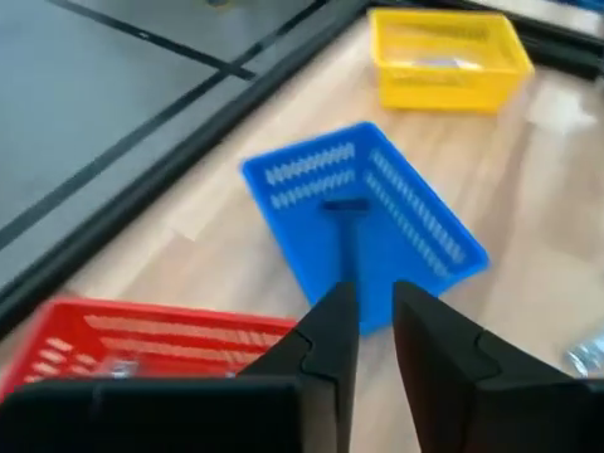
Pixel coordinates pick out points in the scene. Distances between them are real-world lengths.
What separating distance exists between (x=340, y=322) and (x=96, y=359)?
0.785 feet

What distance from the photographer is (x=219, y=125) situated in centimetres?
39.5

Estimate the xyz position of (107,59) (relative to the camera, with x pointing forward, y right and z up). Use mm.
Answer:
(2061, -934, 807)

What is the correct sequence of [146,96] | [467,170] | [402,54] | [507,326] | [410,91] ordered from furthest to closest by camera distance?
[146,96], [402,54], [410,91], [467,170], [507,326]

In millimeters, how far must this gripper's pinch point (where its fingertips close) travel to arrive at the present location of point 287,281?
203

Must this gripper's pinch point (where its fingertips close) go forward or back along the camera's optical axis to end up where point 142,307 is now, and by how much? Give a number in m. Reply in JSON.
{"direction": "forward", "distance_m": 0.127}

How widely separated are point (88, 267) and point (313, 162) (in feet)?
0.619

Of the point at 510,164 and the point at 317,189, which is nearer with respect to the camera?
the point at 317,189

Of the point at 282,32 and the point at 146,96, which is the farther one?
the point at 282,32

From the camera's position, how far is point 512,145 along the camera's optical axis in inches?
15.28

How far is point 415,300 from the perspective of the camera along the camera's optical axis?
89 millimetres

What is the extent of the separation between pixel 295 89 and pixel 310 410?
443 mm

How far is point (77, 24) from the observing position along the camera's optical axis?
7.460 ft

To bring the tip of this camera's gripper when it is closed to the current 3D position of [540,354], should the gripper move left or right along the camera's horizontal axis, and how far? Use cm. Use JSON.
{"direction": "right", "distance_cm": 14.3}

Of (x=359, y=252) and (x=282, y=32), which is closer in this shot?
(x=359, y=252)

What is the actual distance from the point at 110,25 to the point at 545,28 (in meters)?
2.359

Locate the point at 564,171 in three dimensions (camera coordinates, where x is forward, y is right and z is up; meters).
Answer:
(0.364, 0.249, 0.052)

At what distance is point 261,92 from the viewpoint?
0.430 m

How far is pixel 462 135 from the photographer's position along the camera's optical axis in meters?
0.399

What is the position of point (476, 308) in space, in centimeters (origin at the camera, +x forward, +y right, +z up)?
(28.6, 12.7, -6.0)

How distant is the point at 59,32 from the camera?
87.72 inches

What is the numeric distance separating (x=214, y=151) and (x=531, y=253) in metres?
0.295

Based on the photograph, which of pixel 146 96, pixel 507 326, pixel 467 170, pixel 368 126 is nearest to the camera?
pixel 507 326

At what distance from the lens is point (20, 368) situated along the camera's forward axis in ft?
0.726

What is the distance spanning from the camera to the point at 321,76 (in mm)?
465

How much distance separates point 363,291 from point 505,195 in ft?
0.542

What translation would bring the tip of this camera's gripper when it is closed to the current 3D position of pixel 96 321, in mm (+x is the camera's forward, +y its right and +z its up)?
(139, -139, -35)
